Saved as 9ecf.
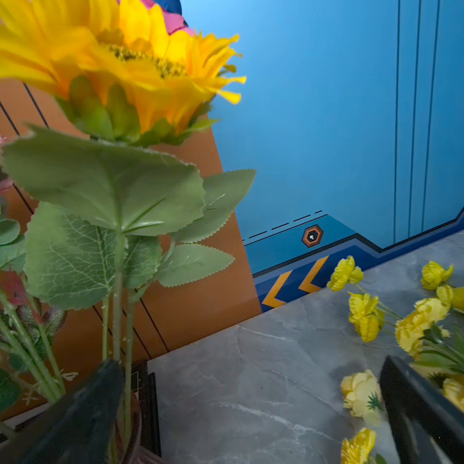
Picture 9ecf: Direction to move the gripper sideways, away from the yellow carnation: left.
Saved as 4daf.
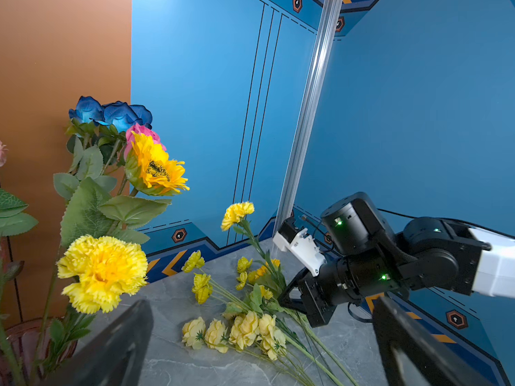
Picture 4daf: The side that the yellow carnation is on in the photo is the left.
